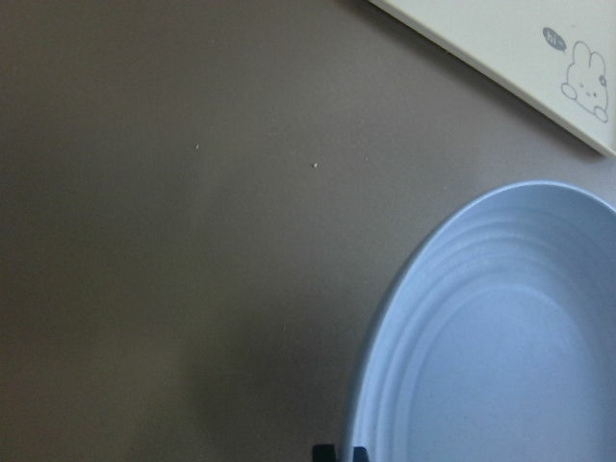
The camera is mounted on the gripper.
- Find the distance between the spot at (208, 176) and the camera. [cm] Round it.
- 23 cm
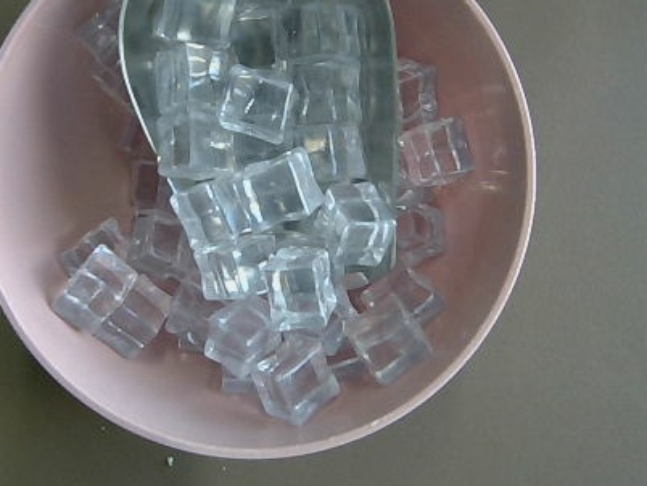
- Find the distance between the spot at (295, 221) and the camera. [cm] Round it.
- 27 cm
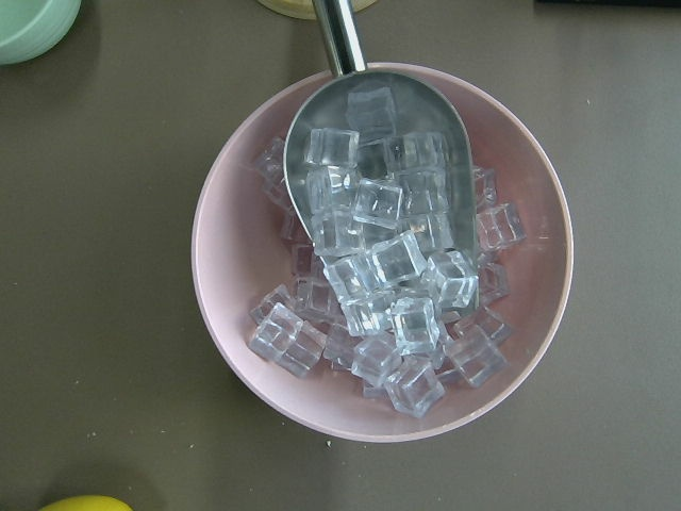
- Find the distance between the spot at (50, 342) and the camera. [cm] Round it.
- 37 cm
